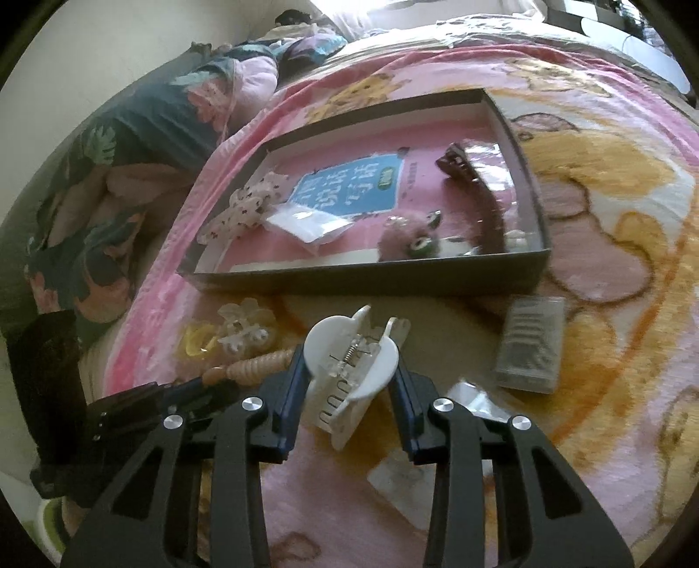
30 cm: is the surface at (424, 306) farther than that from the camera? True or false?
false
For this image, determine the depth of the surface at (480, 84). In cm, please.
27.5 cm
Tell me if the surface at (269, 421) is nearer to the camera than 4 cm. True or false?
false
Could you estimate how far the surface at (246, 206) is from the camera? In cm, please.
24.5 cm
